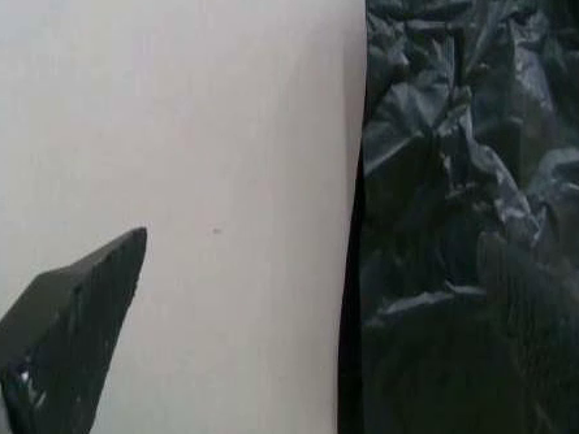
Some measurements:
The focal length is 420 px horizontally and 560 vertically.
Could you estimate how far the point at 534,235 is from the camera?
43.4 centimeters
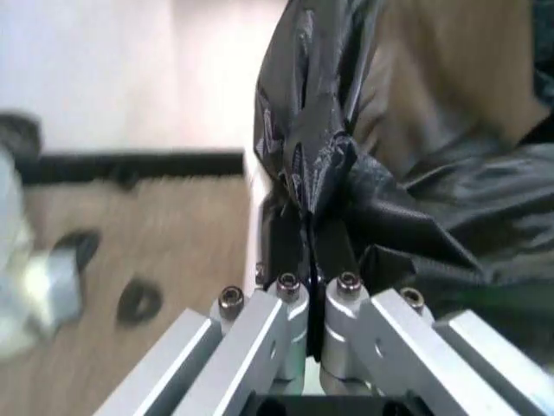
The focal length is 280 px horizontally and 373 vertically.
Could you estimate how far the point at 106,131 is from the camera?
49.5 centimeters
